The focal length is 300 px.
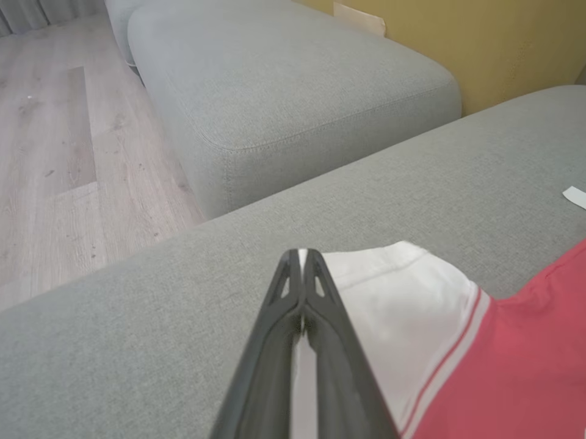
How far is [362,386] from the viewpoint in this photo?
5.7cm

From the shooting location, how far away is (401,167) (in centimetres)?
35.5

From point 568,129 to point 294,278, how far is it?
0.490 m

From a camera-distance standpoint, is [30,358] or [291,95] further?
[291,95]

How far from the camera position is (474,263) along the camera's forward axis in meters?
0.239

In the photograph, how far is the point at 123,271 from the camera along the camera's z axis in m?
0.290

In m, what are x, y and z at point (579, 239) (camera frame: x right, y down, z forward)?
(0.253, 0.017, 0.247)

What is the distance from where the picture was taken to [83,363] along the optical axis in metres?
0.216

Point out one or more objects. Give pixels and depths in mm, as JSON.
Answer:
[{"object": "floor", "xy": [2, 153], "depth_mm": 1149}]

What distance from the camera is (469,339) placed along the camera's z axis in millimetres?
186

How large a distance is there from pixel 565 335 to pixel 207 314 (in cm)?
25.9

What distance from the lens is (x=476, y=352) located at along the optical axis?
184 millimetres

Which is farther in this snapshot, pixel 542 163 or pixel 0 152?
pixel 0 152

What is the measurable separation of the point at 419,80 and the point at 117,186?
0.905 metres

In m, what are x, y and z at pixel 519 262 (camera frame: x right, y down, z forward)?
(0.186, 0.035, 0.235)

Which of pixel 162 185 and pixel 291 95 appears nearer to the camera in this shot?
pixel 291 95

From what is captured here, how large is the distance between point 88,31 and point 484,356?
10.181 ft

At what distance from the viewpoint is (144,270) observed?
0.283 metres
